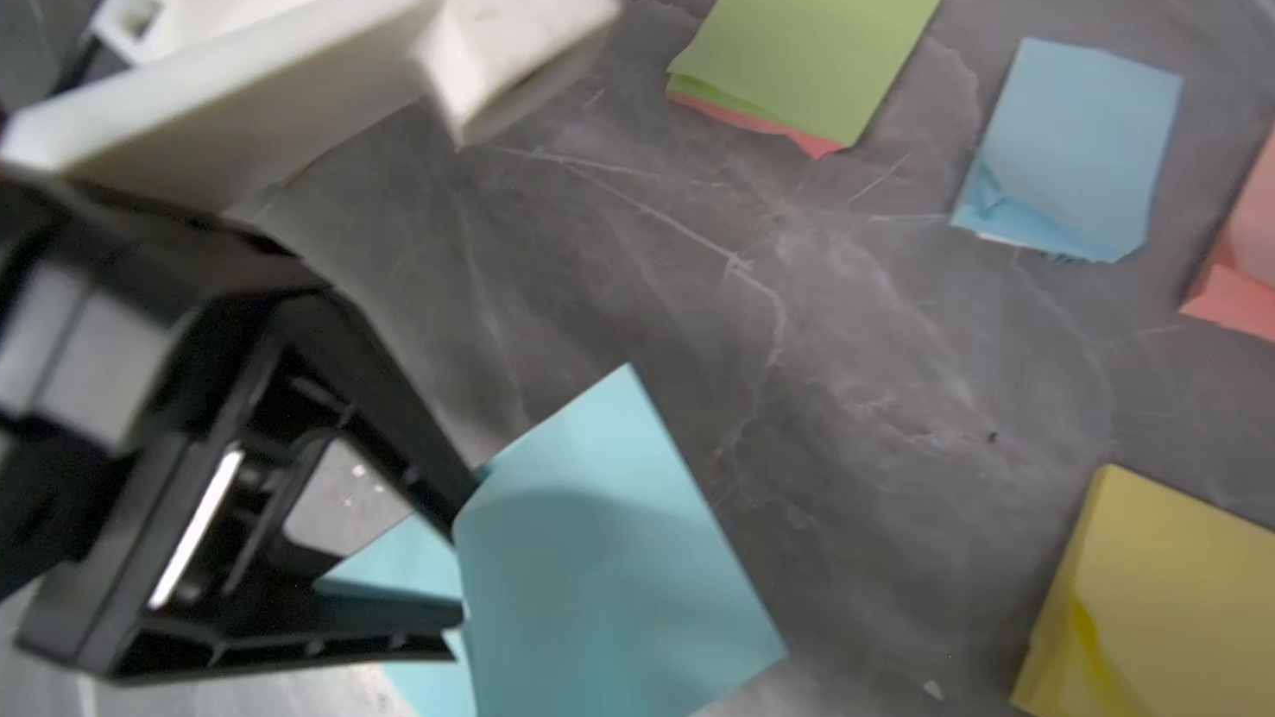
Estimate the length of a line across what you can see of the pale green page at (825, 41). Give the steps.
Physical size ≈ 7.3 cm
Edge pixels: (715, 5), (901, 66)
Apparent size = sqrt((901 - 715)^2 + (66 - 5)^2) = 196 px
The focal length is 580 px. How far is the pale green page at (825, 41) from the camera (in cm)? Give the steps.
Distance = focal length * physical size / apparent size = 580 * 7.3 / 196 = 21.6 cm
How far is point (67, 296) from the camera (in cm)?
6.3
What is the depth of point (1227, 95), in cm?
19.4
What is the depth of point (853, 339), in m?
0.204
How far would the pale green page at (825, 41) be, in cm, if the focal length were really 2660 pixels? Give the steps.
Distance = focal length * physical size / apparent size = 2660 * 7.3 / 196 = 99.1 cm
